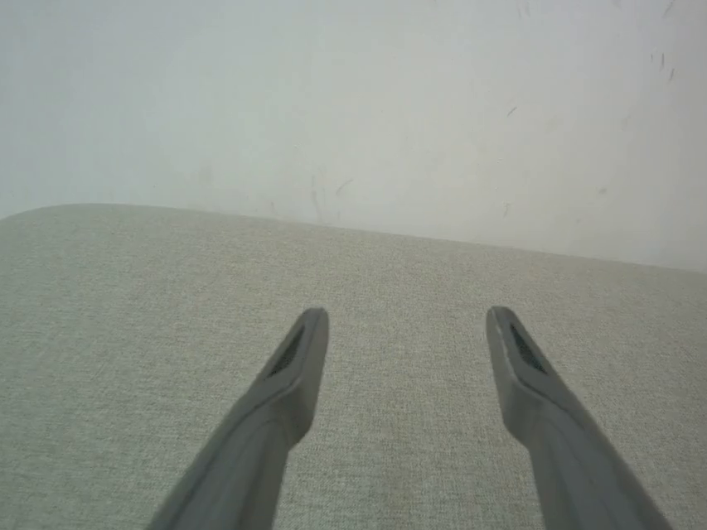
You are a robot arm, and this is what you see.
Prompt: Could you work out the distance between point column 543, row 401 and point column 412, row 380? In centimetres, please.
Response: About 17.1 centimetres

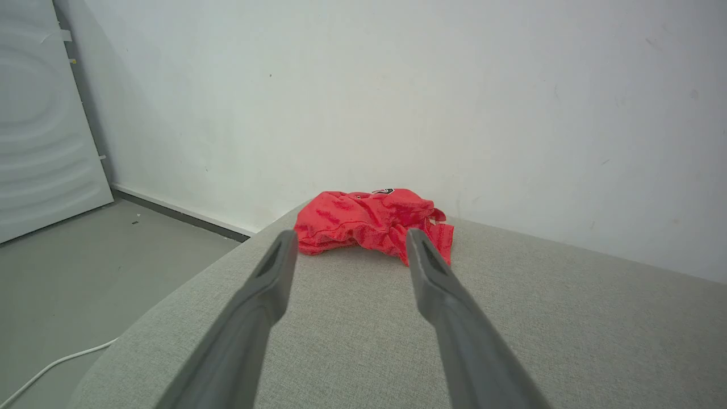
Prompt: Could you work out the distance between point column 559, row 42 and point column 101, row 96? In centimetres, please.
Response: About 143.2 centimetres

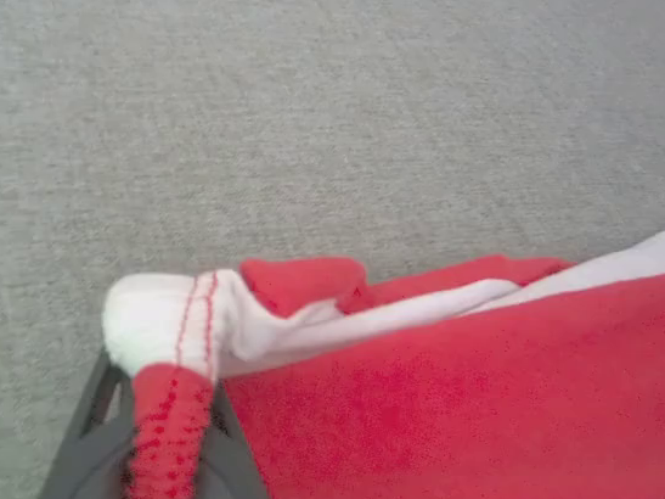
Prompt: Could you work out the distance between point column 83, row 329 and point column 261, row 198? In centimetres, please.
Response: About 6.5 centimetres

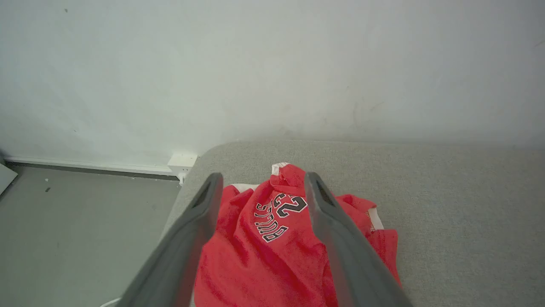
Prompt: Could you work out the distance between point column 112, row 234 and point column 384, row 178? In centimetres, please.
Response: About 84.2 centimetres

